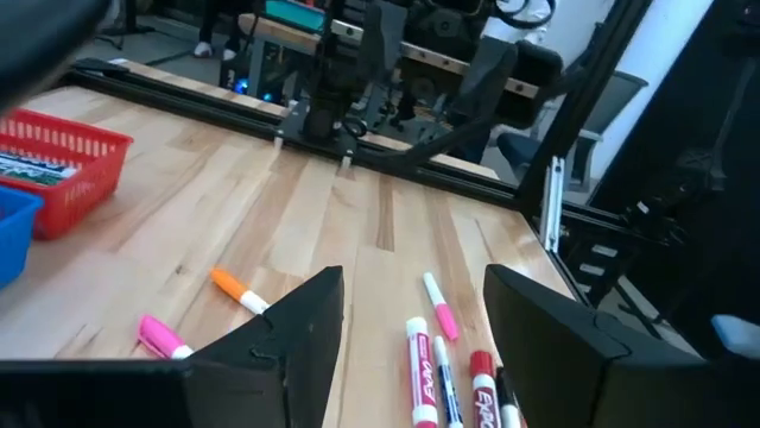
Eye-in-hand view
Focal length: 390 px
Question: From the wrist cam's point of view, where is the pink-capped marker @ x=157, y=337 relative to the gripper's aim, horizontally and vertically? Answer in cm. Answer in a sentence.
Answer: For a straight-on approach to the pink-capped marker @ x=157, y=337, shift the end effector 15.6 centimetres to the left and 10.1 centimetres down.

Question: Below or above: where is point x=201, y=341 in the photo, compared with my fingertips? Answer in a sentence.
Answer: Point x=201, y=341 appears below the fingertips in the photo.

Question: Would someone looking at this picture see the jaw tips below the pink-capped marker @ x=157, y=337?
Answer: No.

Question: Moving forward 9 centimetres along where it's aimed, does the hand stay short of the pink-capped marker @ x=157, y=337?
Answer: Yes.

